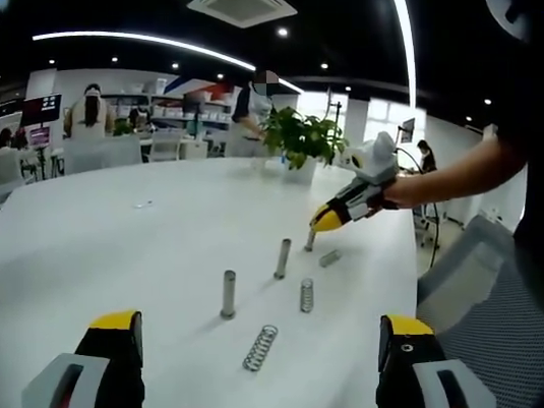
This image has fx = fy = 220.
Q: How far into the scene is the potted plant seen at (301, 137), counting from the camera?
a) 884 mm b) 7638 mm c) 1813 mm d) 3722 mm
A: a)
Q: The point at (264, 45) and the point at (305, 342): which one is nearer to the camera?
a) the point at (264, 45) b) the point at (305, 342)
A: b)
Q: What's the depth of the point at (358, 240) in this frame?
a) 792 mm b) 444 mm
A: b)
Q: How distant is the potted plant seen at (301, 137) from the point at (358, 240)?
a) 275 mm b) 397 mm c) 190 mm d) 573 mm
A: d)
